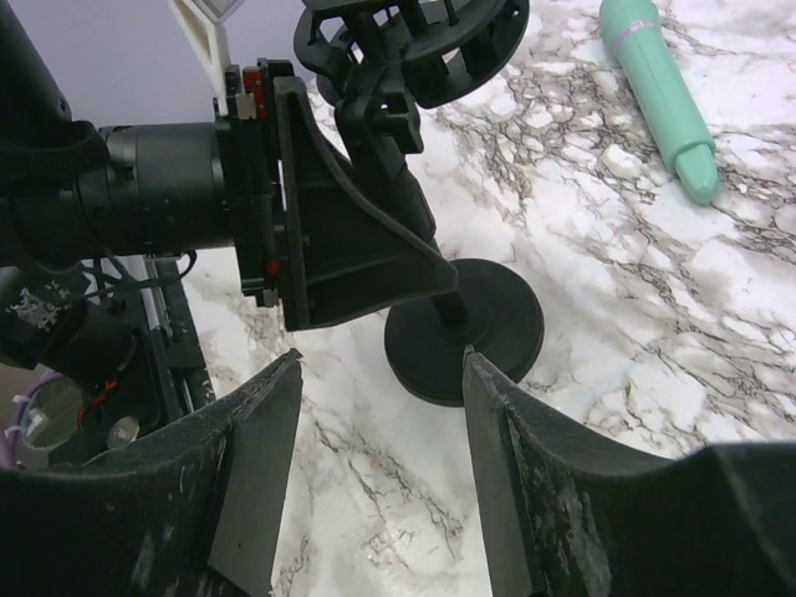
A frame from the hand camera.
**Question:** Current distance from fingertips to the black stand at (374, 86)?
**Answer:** 11 centimetres away.

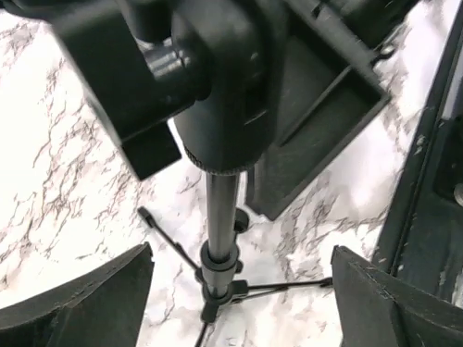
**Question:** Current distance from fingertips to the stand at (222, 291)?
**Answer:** 10 centimetres away.

